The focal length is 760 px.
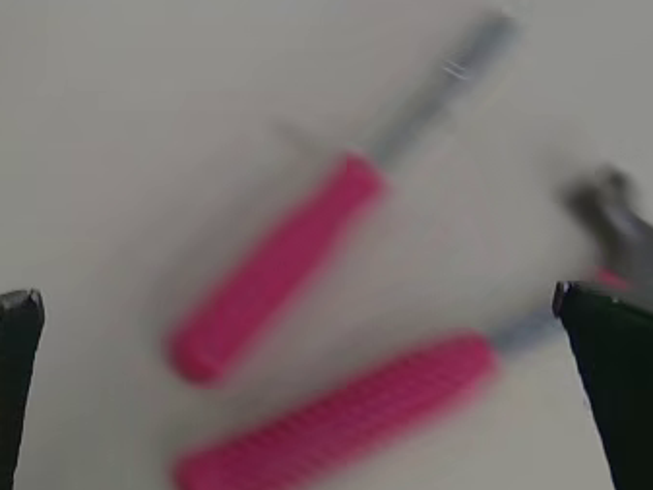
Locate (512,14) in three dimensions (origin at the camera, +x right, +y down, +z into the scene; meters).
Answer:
(0.064, -0.080, 0.274)

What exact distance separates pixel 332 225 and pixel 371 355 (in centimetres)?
4.0

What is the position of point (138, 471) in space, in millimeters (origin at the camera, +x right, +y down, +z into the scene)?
(-51, 62, 202)

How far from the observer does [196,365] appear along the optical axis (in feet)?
0.673

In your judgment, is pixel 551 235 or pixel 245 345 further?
pixel 551 235

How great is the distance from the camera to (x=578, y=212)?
25.6 cm

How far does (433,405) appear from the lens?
0.215 meters

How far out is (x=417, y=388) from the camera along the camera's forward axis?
0.708ft

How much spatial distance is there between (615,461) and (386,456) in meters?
0.131

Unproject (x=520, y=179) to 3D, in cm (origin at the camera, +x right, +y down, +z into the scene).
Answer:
(6.1, -2.1, 25.5)

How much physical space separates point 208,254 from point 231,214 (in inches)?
0.59

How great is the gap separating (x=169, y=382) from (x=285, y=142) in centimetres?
8.4

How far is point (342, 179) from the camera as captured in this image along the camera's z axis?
0.756ft

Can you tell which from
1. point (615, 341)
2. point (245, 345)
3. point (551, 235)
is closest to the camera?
point (615, 341)

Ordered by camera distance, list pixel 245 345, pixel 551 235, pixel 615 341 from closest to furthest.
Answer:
pixel 615 341, pixel 245 345, pixel 551 235

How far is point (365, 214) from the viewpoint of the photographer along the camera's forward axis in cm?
23.5

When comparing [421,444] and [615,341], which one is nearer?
[615,341]

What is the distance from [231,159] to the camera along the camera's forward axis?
9.35 inches

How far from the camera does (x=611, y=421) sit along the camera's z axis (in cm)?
9.5

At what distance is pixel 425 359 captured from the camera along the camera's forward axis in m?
0.221

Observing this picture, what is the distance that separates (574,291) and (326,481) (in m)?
0.130

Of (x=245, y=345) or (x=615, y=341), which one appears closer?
(x=615, y=341)
